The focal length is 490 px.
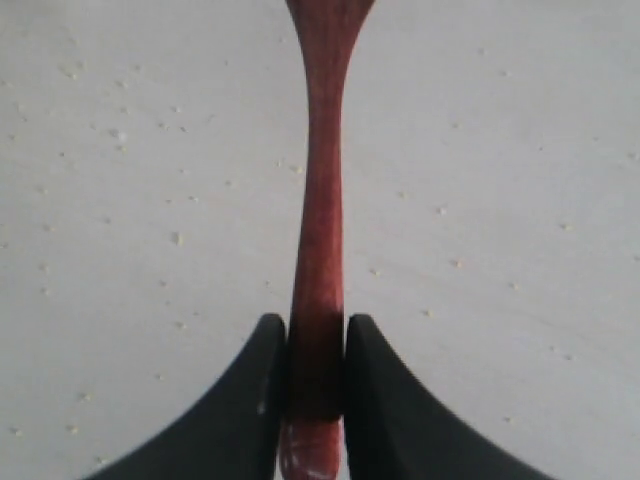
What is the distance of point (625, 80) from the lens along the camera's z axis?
0.673ft

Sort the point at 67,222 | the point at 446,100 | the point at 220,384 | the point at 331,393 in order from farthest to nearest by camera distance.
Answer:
the point at 446,100 → the point at 67,222 → the point at 331,393 → the point at 220,384

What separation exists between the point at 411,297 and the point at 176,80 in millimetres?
120

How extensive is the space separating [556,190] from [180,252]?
14.7 cm

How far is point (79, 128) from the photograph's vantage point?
17.9cm

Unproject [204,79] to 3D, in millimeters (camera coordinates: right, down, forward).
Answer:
(-43, -52, 185)

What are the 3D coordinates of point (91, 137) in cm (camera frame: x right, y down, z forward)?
(-8.2, -3.0, 17.9)

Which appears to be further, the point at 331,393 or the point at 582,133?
the point at 582,133

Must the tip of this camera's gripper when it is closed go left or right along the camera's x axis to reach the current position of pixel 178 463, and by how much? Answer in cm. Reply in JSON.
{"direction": "left", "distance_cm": 1.7}

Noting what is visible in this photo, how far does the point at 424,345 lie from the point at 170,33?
0.494 ft

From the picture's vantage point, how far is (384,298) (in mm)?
186

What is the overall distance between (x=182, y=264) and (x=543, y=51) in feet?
0.543

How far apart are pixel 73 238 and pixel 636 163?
0.718ft

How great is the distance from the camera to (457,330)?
188 mm

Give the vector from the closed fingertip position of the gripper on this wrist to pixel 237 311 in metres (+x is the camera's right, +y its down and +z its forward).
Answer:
(-0.029, 0.002, 0.059)

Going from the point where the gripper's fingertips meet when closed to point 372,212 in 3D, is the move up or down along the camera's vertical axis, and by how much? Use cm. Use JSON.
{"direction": "up", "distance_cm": 3.5}

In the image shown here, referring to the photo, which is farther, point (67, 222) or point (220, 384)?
point (67, 222)

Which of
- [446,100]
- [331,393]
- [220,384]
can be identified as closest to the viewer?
[220,384]

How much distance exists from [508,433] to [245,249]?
120 millimetres

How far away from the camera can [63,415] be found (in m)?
0.169

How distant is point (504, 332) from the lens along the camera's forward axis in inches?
7.46

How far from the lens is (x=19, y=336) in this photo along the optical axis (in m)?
0.170

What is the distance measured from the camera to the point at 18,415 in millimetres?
168

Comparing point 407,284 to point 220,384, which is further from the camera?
point 407,284

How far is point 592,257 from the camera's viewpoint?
19.6cm

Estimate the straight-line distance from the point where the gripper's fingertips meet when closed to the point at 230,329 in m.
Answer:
0.066

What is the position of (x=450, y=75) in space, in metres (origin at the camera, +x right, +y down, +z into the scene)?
(0.053, -0.057, 0.197)
